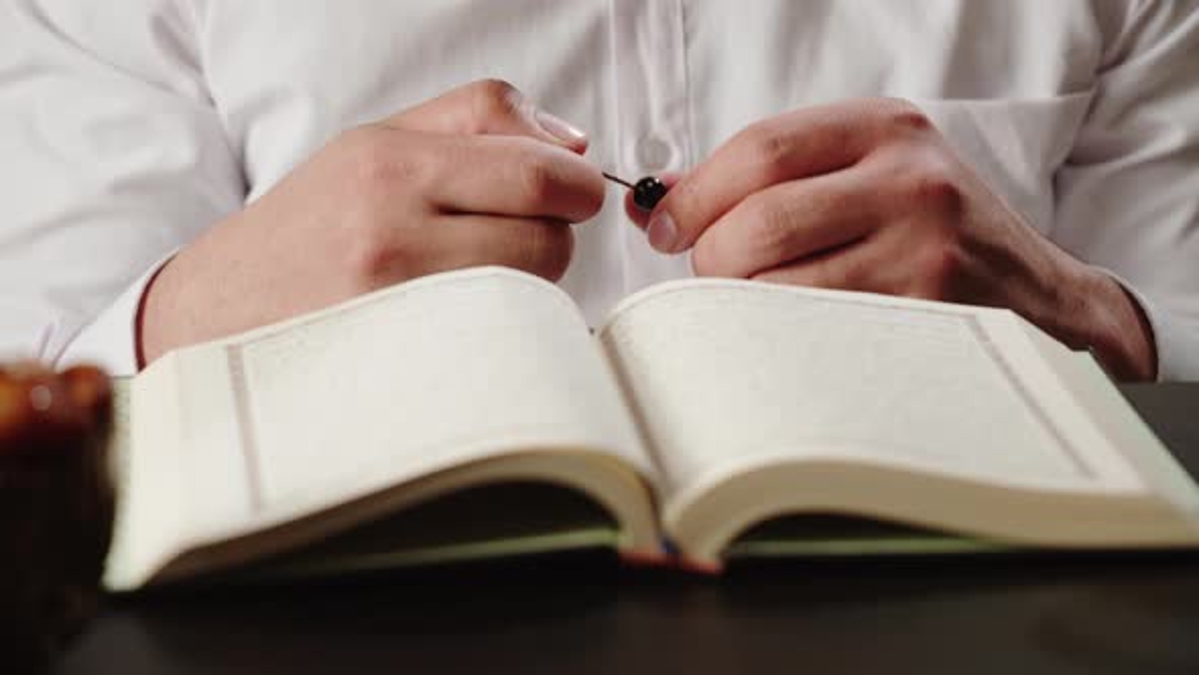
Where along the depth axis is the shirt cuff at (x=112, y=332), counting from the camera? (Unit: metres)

0.683

